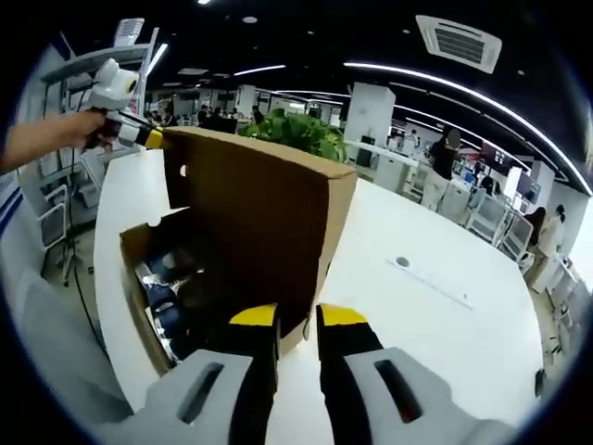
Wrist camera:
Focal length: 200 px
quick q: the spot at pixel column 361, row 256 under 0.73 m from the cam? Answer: yes
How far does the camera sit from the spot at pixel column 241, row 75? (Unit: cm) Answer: 504.7 cm, roughly.
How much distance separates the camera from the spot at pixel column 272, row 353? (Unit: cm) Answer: Roughly 6.2 cm from the viewpoint.
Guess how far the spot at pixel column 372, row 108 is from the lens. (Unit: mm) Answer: Around 4638 mm.
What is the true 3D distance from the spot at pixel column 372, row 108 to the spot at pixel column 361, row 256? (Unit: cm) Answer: It's about 564.7 cm.
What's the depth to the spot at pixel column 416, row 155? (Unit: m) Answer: Estimated at 4.434 m.
